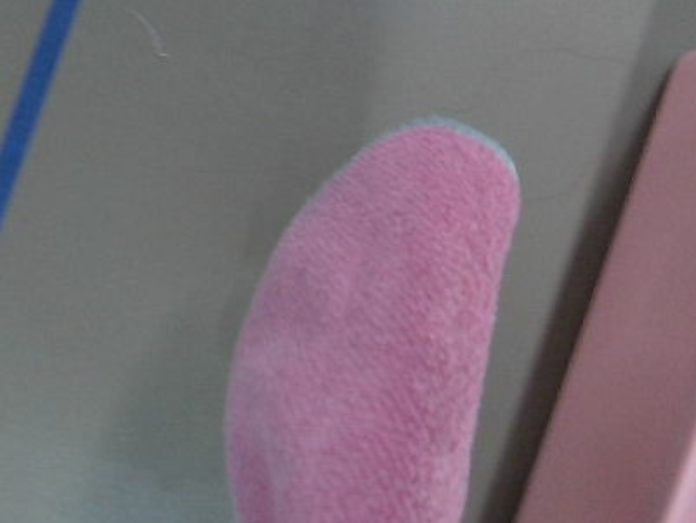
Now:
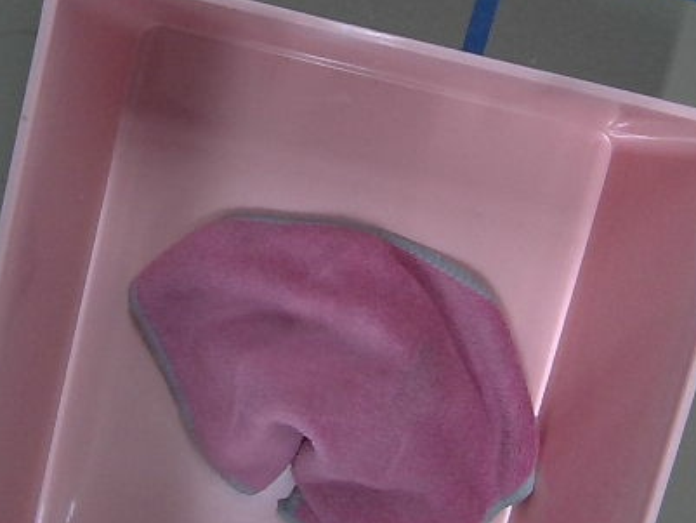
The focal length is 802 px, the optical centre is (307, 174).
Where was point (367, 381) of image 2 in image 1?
out of view
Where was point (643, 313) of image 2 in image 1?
out of view
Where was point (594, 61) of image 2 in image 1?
out of view
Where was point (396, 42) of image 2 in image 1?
out of view
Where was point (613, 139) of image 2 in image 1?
out of view
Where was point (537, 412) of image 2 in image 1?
out of view
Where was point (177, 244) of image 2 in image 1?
hidden
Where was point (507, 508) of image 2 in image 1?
out of view
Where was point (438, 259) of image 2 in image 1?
out of view
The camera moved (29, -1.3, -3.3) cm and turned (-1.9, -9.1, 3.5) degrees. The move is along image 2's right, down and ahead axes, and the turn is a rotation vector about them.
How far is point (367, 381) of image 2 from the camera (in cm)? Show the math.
Match in image 1: out of view, so can't triangulate
Depth by eye ≈ 32.0 cm
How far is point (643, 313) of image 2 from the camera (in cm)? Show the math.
Match in image 1: out of view, so can't triangulate
Depth by eye ≈ 31.3 cm
